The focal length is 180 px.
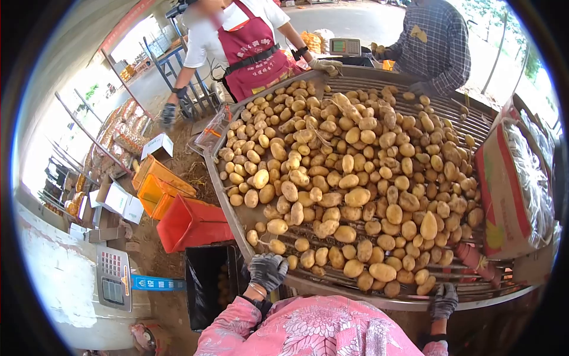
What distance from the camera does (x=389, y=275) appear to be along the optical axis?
0.361 metres

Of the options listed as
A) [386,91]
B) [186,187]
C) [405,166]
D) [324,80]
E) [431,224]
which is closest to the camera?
[431,224]

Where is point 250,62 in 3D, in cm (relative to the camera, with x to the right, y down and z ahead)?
(-18.0, -53.3, 68.0)

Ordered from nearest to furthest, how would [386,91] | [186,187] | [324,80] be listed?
[386,91], [324,80], [186,187]

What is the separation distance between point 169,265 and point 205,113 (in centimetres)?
193.4

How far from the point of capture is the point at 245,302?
35.8cm

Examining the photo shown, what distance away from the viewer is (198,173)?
168.1 centimetres

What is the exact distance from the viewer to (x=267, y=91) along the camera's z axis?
2.755 ft

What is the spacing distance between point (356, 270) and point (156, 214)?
3.568ft

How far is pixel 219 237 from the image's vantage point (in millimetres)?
986

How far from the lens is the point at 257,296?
15.06 inches

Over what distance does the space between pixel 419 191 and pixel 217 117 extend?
3.467 feet

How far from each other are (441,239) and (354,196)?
1.058 ft

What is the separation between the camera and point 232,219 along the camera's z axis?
569 mm

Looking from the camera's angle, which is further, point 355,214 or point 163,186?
point 163,186

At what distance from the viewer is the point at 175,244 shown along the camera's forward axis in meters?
0.819

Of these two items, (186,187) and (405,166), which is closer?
(405,166)

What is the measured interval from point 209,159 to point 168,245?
57.6 cm

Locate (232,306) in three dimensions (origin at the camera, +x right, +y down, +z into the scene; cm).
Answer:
(-14.2, 30.9, 35.2)

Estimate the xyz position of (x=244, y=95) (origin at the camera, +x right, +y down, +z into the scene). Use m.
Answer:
(-0.236, -0.434, 0.829)

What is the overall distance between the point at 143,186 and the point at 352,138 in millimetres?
1316

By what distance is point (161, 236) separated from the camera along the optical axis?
32.94 inches

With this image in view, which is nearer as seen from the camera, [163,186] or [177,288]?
[177,288]
